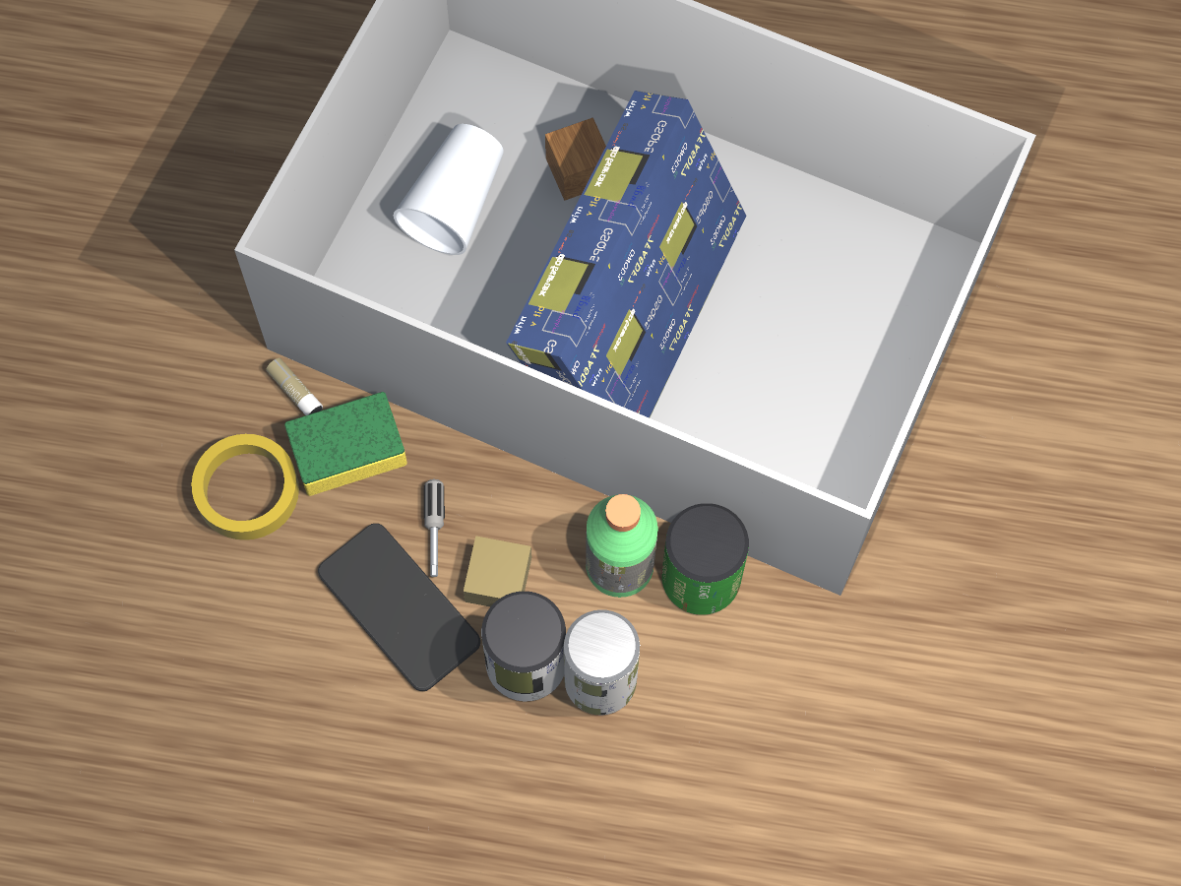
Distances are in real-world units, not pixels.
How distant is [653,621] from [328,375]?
0.397 meters

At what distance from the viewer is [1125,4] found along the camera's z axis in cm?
227.5

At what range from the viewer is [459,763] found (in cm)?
198.8

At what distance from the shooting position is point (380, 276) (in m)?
2.157

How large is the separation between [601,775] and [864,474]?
0.381m

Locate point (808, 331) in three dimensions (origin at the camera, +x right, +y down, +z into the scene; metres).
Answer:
(0.212, -0.109, 2.139)

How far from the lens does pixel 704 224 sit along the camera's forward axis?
2087mm

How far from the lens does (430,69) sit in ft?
7.349

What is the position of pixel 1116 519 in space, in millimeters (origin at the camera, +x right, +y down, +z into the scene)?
(497, 72, 2075)

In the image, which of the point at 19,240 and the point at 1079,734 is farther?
the point at 19,240

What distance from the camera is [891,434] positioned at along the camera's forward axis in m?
2.101

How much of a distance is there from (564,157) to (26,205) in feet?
1.768

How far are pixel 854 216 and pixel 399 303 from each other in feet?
1.508

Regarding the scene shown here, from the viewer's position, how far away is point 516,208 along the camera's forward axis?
2184mm

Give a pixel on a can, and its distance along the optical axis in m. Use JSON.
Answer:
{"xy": [524, 645], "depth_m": 1.914}

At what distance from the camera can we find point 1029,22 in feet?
7.438

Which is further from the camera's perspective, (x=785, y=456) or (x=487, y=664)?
(x=785, y=456)
